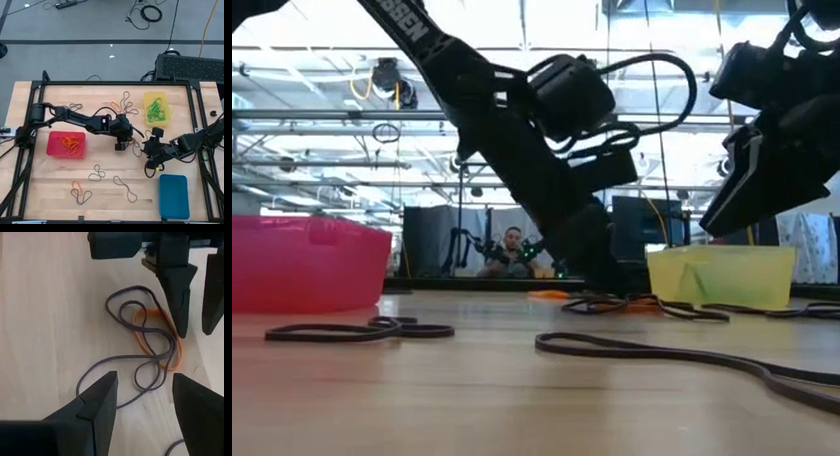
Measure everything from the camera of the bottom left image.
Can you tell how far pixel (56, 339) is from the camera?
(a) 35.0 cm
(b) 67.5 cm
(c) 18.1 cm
(c)
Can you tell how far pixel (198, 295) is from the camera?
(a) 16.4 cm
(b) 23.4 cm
(b)
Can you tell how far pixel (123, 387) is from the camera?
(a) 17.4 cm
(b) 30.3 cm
(a)
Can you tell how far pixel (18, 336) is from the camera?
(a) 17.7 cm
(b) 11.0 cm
(a)
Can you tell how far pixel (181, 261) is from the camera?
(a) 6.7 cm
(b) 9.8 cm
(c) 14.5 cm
(c)
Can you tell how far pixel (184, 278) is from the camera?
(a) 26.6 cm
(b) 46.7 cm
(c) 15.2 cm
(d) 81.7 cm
(c)
